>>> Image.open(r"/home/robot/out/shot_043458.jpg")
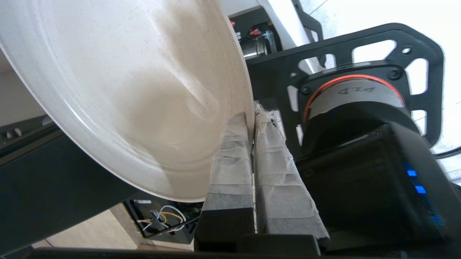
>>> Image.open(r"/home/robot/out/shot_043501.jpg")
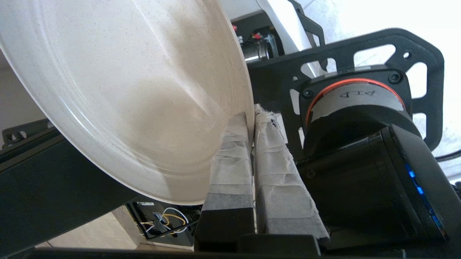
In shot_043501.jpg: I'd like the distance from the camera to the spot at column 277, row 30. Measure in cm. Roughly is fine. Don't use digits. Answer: seventy-eight centimetres
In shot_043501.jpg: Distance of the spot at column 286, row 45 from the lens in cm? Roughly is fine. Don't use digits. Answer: eighty centimetres
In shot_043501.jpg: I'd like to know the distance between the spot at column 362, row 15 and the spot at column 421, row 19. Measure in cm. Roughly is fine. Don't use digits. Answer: nineteen centimetres
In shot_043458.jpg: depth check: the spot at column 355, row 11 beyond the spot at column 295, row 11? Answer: yes
